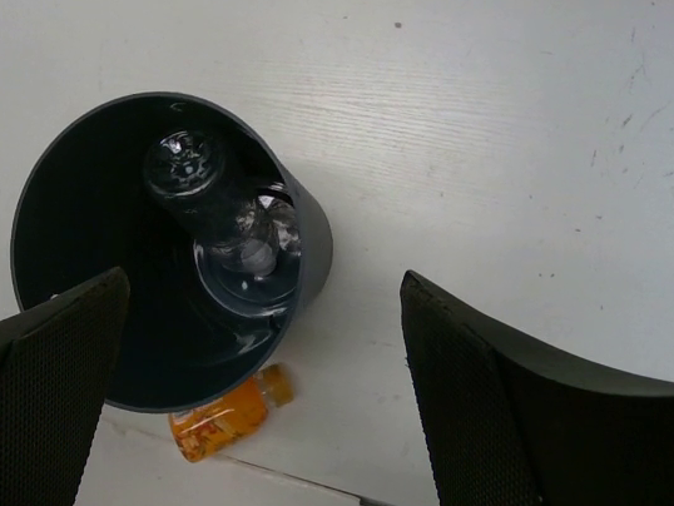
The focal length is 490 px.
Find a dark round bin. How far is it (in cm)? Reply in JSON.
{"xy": [87, 219], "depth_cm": 37.0}
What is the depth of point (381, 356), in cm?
49.6
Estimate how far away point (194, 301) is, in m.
0.491
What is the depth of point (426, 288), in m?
0.126
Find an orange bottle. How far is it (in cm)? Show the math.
Location: (206, 428)
Edge pixels: (175, 441), (291, 386)
Span in pixels = sqrt((291 - 175)**2 + (441 - 386)**2) = 128 px
Physical span ~ 12.1 cm
Depth = focal length * physical span / span in pixels = 490 * 12.1 / 128 = 46.3 cm
